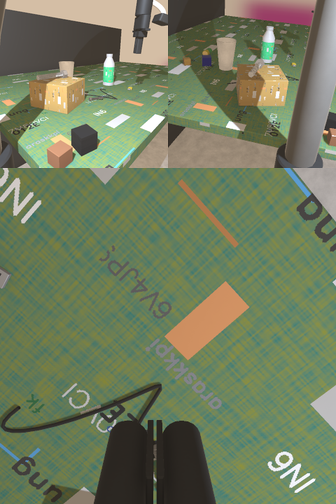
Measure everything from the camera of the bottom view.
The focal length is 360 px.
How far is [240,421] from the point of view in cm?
28.7

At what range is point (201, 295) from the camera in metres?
0.257

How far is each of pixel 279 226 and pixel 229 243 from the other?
3.4 centimetres

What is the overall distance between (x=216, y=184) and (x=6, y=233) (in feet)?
0.482

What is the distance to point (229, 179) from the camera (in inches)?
9.23

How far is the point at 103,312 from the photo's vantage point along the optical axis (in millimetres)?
261

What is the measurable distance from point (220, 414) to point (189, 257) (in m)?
0.125

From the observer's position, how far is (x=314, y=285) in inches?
10.02

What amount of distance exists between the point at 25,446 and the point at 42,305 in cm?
12.3

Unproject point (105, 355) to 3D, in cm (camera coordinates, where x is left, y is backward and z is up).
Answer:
(4.8, -27.1, -1.5)

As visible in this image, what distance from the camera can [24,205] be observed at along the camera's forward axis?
0.239m

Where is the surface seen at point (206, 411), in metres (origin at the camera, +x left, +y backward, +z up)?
(-0.030, -0.285, -0.059)

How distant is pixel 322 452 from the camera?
0.294 metres

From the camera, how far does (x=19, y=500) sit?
313 mm

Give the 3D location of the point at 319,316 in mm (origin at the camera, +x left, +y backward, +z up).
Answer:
(-107, -261, 14)

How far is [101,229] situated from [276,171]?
0.393 feet

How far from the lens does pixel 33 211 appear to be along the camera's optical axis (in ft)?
0.790
